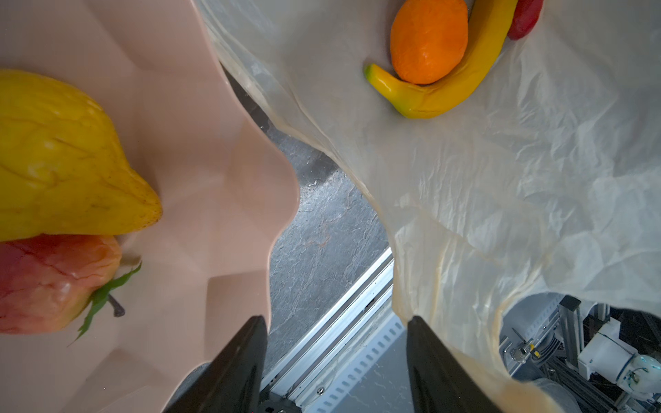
Operator: If the yellow pear-like fruit at (64, 157) were mistakenly moved to exactly where the yellow banana is, would it shift to the right or left?
A: right
B: left
Robot: A: right
Operator: If a robot misplaced the red fruit at (524, 18) onto the yellow pear-like fruit at (64, 157)'s location, which direction in the image fixes it, right or left?
A: right
B: left
Robot: A: right
Operator: Measuring x from the photo's centre, increasing to the right, is the peach plate at (213, 179)'s horizontal error positive or negative?
A: negative
B: positive
Robot: A: negative
Operator: In a camera coordinate system whose z axis points into the scene, would the yellow pear-like fruit at (64, 157) sit at a higher z than the yellow banana?
A: no
B: yes
Robot: A: no
Operator: If the camera focused exactly on the yellow banana, would the yellow pear-like fruit at (64, 157) be blurred because it lies in front of the focus or behind the focus?
A: behind the focus
B: in front of the focus
Robot: B: in front of the focus
